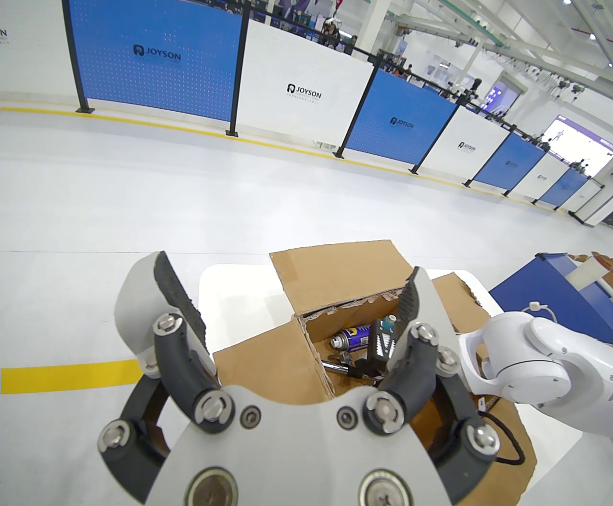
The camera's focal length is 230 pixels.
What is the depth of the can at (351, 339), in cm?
45.0
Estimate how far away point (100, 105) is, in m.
2.125
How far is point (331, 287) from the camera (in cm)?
38.1
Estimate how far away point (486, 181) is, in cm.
449.0
